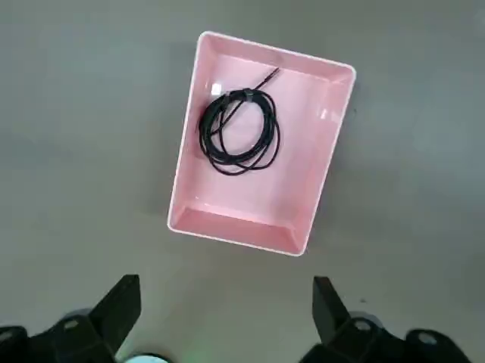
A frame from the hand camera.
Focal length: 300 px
Let's figure out how wide the pink box is. -> Something like 24.2 centimeters.
How far off is the pink box from whoever took this picture? -> About 59.8 centimeters from the camera.
